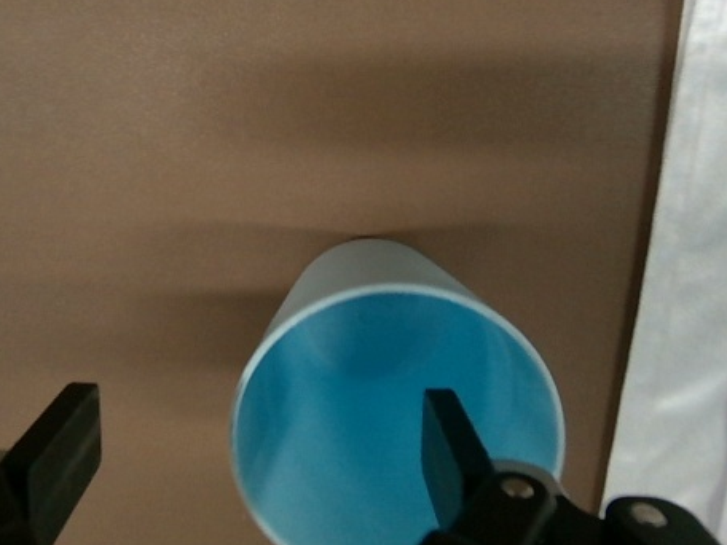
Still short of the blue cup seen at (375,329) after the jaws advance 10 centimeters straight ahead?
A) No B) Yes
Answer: A
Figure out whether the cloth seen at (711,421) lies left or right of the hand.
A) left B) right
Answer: B
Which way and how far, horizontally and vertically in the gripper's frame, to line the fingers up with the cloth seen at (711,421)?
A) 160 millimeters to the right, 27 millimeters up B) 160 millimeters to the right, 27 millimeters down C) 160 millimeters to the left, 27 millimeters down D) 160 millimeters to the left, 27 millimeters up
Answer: B
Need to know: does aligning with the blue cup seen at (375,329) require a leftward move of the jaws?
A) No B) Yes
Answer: A
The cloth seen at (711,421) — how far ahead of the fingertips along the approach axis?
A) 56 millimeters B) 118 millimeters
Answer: A
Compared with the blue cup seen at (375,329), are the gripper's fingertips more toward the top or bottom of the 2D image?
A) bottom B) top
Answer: A
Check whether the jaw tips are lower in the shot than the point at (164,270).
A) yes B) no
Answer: A
